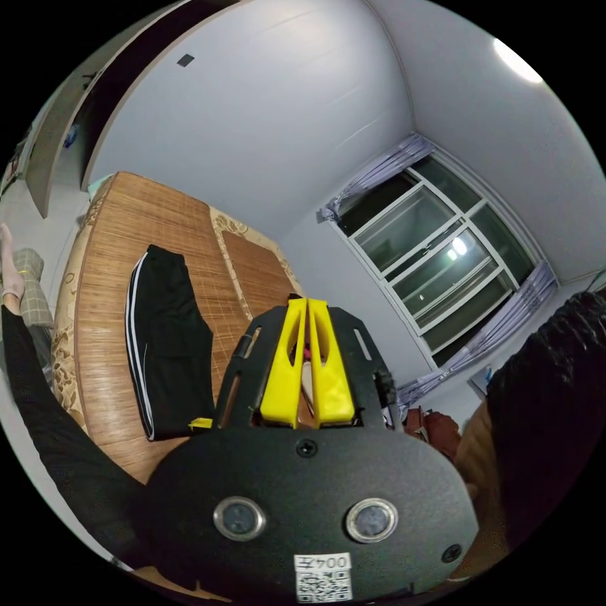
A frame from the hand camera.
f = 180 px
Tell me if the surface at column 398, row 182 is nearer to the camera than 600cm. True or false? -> true
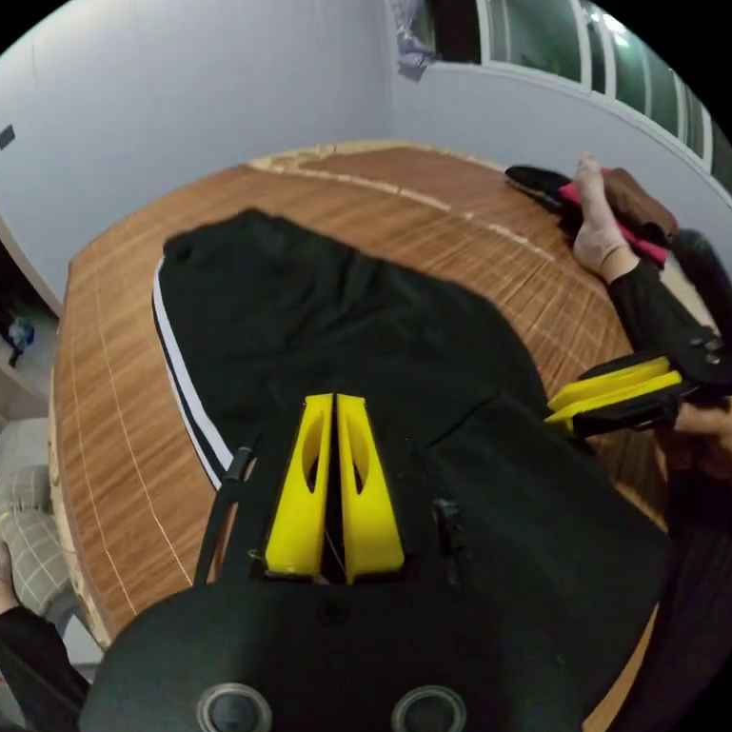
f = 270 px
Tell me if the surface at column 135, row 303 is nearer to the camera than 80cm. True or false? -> true
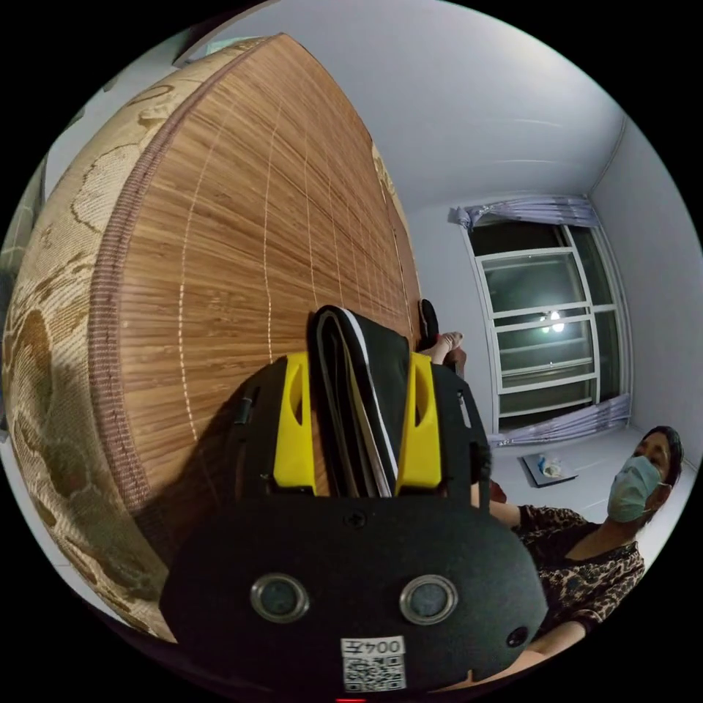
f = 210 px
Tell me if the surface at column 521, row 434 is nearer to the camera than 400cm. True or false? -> true
